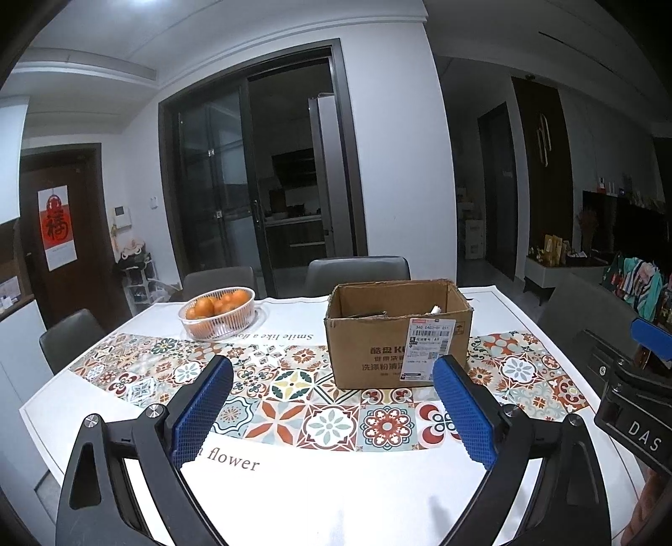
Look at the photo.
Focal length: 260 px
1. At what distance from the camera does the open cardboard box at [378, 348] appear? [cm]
About 39.9 centimetres.
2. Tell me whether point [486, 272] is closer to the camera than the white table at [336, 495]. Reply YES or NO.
NO
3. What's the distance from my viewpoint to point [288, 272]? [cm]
Roughly 354.1 centimetres.
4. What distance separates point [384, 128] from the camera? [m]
Roughly 1.344 metres.
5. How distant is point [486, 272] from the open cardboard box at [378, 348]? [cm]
It comes to 315.5 centimetres.
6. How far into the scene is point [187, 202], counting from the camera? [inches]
It's 72.1 inches away.
